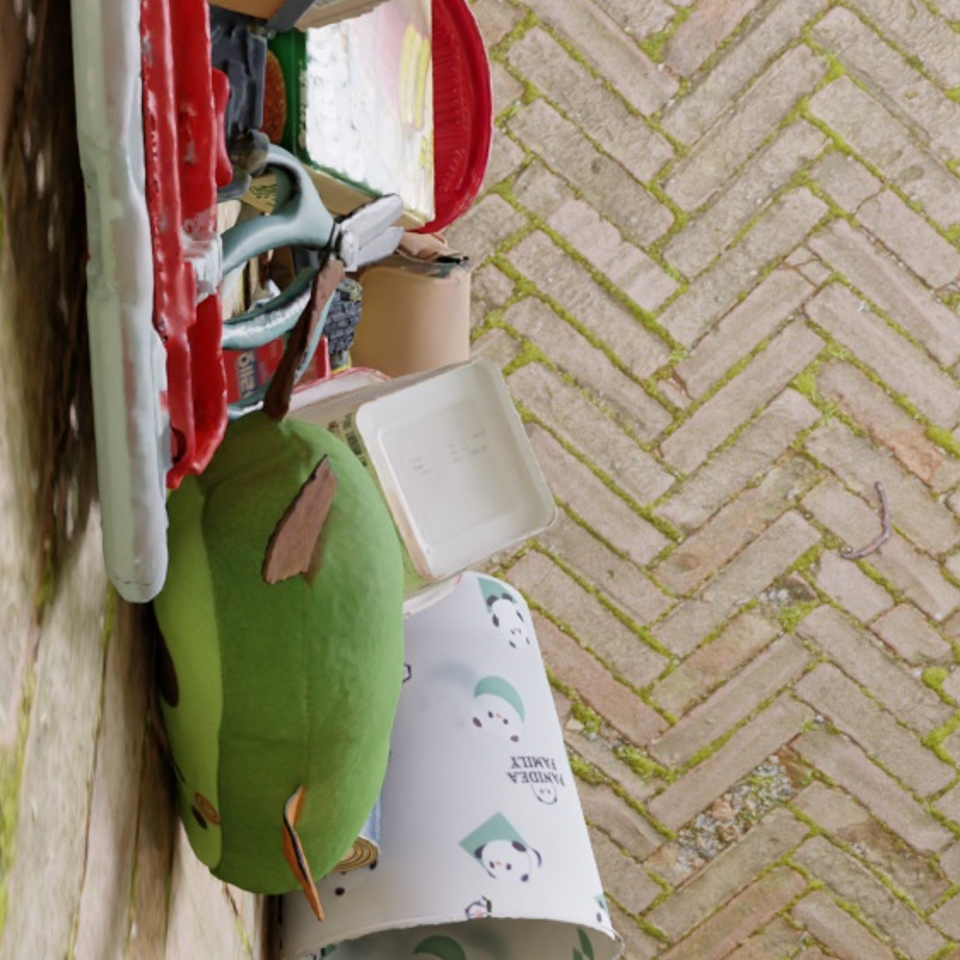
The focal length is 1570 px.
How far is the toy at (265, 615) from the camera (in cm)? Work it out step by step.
Edges: (307, 310), (286, 895)
True span: about 20.7 cm
Apparent span = sqrt((307 - 286)^2 + (895 - 310)^2) = 585 px
Depth = focal length * true span / apparent span = 1570 * 20.7 / 585 = 55.6 cm
